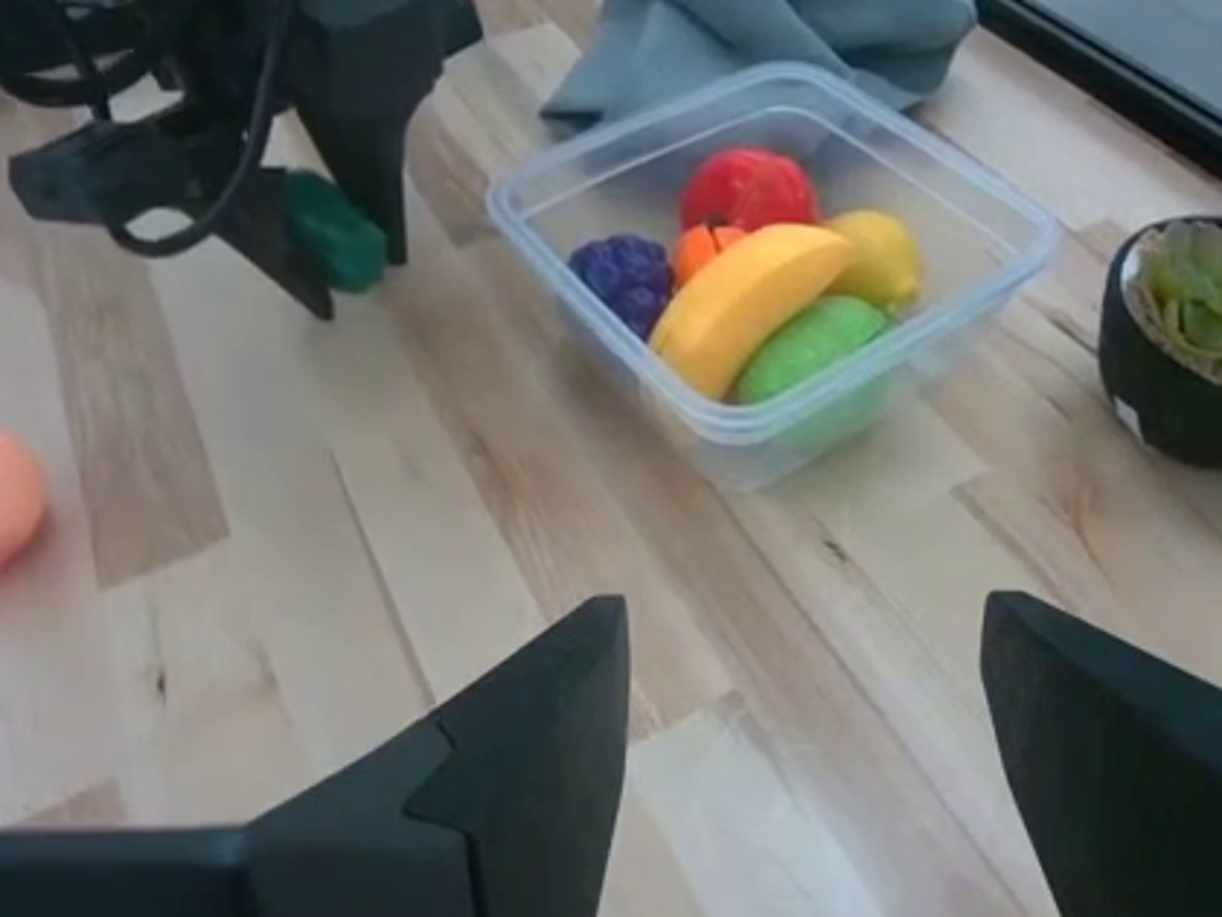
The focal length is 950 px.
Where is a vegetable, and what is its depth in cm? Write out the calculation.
Pixel: (333, 228)
Opposite edges: (292, 169), (373, 283)
Size in pixels = √((373 - 292)² + (283 - 169)²) = 140 px
Real size ≈ 5.3 cm
Distance from the camera = focal length · real size / size in pixels = 950 · 5.3 / 140 = 36.0 cm
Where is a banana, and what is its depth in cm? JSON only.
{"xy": [752, 295], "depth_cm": 33.3}
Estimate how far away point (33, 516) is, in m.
0.337
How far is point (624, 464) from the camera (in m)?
0.370
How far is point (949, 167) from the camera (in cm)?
37.2
